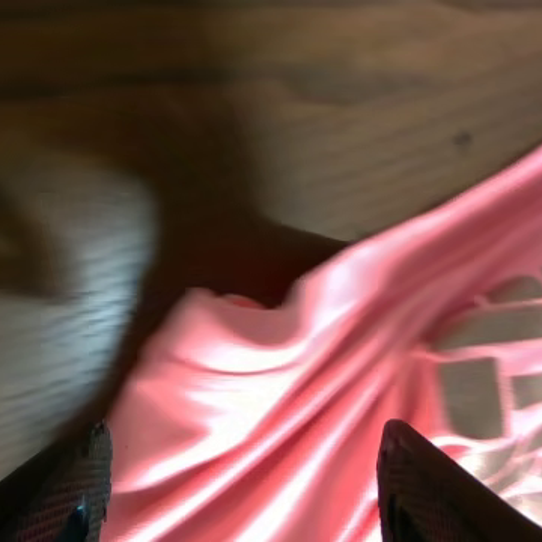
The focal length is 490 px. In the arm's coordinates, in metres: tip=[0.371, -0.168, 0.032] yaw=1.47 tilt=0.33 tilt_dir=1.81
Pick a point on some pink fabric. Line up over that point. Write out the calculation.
Pink fabric: at (265, 393)
Where the gripper would land: (189, 353)
Offset right in the picture ≈ 0.022 m
Offset up in the picture ≈ -0.017 m
Picture right, in the arm's axes = (cos(yaw), sin(yaw)) = (cos(1.47), sin(1.47)) = (0.101, 0.995)
Picture up, in the arm's axes = (-sin(yaw), cos(yaw)) = (-0.995, 0.101)
Move = offset right × picture right + offset up × picture up = 0.022 × (0.101, 0.995) + (-0.017) × (-0.995, 0.101) = (0.019, 0.020) m
Target = tip + move = (0.371, -0.168) + (0.019, 0.020) = (0.390, -0.148) m
Distance to move = √(0.019² + 0.020²) = 0.028 m
Already lined up (within 0.02 m)? 0.028 ≥ 0.02, so no
